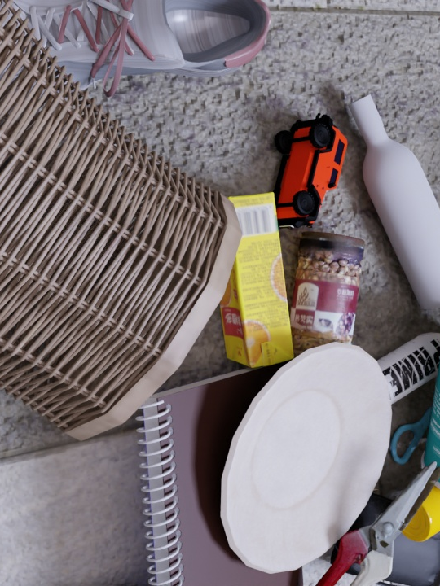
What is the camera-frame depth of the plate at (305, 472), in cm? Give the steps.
Edge pixels: (361, 348), (250, 568)
Physical span across the view ≈ 19.7 cm
Span in the image = √((361 − 250)² + (568 − 348)²) = 246 px
Focal length ≈ 750 px
Distance from the camera = focal length × physical span / span in the image = 750 × 19.7 / 246 = 60.1 cm
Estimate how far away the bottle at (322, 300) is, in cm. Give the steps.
Edge pixels: (313, 231), (298, 354)
Physical span across the view ≈ 10.5 cm
Span in the image = √((313 − 298)² + (354 − 231)²) = 124 px
Distance from the camera = focal length × physical span / span in the image = 750 × 10.5 / 124 = 63.5 cm
